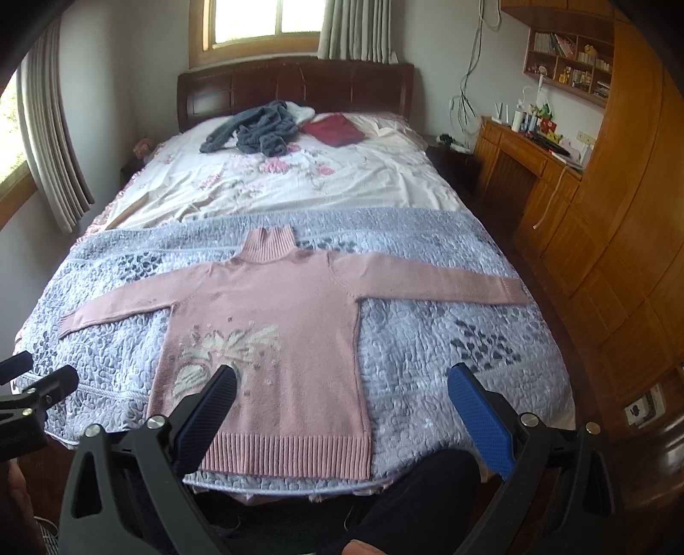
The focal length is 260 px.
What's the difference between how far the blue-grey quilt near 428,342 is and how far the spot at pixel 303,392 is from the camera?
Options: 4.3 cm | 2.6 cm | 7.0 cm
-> 7.0 cm
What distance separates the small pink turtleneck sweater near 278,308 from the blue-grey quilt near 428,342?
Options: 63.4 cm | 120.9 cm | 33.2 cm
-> 33.2 cm
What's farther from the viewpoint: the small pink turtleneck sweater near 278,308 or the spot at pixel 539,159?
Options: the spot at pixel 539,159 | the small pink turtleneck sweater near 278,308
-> the spot at pixel 539,159
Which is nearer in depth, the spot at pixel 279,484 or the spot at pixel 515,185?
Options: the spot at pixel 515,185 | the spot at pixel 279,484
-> the spot at pixel 279,484
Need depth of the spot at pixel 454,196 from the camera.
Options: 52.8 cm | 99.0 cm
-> 99.0 cm
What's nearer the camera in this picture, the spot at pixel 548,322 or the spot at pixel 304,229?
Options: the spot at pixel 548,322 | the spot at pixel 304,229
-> the spot at pixel 304,229
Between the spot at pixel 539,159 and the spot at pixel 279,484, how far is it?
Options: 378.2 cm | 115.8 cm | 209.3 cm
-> 209.3 cm
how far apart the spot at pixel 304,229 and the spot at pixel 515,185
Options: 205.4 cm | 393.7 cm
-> 205.4 cm
